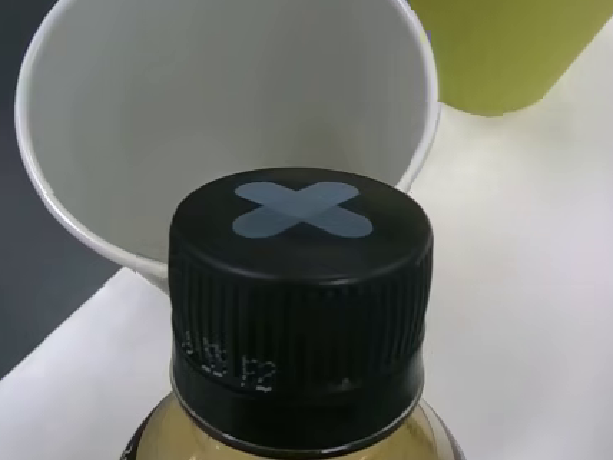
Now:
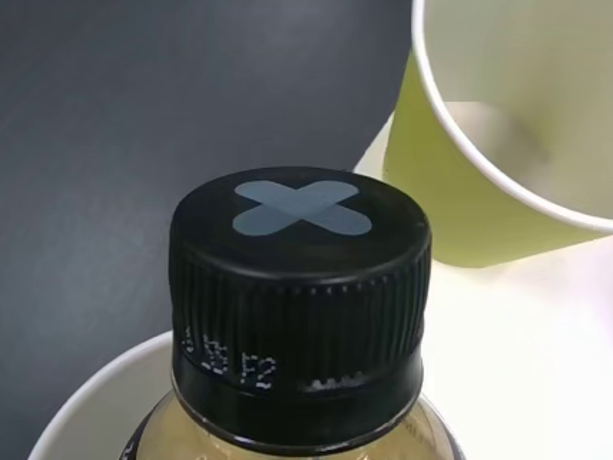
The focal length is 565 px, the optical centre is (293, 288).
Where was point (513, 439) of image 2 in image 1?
[503, 260]
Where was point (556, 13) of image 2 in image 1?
out of view
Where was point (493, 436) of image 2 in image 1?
[484, 255]
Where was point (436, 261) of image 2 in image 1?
[446, 105]
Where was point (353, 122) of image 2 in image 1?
hidden
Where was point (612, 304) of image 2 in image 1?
[612, 160]
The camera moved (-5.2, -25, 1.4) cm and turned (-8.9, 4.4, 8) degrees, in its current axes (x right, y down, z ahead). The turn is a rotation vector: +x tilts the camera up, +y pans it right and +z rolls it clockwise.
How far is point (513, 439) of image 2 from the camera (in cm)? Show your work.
In image 1: (503, 260)
Lens distortion: small
Corrected for the turn = (503, 260) rotated by (8.9, -4.4, -8) degrees = (447, 146)
Parallax in y = 146 - 439 = -293 px
Pixels from centre = 146 - 288 = -142 px
Depth = (focal length * move down - pixels from centre * move ahead) / parallax = (565 * (-25) - (-142) * 1.4) / (-293) = (-14125 - (-198.8)) / (-293) = -13926.2 / (-293) = 47.5 cm
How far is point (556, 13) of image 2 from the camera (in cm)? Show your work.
In image 1: out of view, so can't triangulate
Depth ~ 39.1 cm
